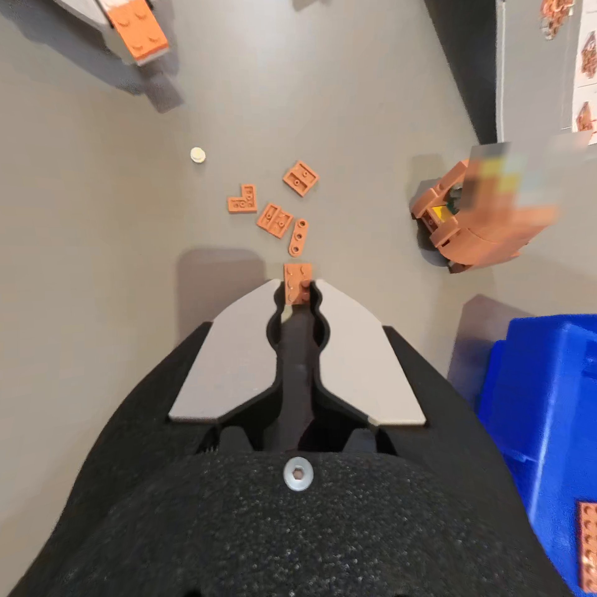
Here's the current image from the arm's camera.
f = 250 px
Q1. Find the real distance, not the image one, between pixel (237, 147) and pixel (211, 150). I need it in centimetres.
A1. 1.6 cm.

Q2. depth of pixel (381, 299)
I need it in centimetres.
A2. 15.6 cm.

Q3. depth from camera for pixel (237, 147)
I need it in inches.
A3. 6.0 in.

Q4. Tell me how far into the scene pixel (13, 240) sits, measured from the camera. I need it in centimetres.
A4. 13.2 cm.

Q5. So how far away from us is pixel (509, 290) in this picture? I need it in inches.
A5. 6.6 in.

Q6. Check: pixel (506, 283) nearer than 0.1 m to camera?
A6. No.

